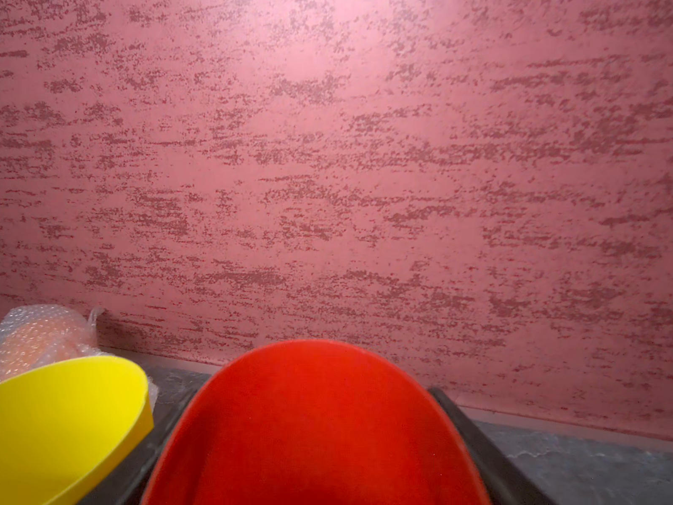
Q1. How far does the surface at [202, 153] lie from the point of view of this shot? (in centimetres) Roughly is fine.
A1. ~31 cm

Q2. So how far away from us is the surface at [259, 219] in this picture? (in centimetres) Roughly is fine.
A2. ~33 cm

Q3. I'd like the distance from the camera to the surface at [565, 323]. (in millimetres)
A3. ~317 mm

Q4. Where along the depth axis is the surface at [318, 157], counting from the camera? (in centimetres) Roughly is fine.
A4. ~30 cm

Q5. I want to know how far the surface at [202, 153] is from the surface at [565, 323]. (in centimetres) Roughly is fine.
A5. ~43 cm

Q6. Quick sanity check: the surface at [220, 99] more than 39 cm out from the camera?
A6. No

